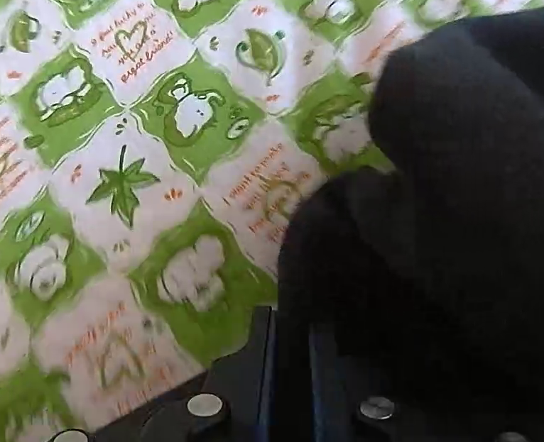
[INFO] the point at (x=112, y=6) range from camera: 17.2 cm
[INFO] line length the point at (x=122, y=291) to the point at (x=364, y=304): 8.5 cm
[INFO] depth to the point at (x=364, y=304): 13.4 cm
[INFO] the point at (x=60, y=389) camera range: 14.2 cm
